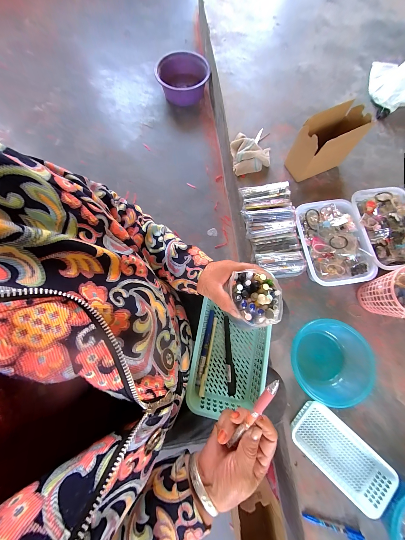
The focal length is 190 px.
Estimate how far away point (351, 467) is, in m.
0.507
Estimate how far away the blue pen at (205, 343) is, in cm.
37.6
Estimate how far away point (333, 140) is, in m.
0.626
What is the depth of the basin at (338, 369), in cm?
56.8
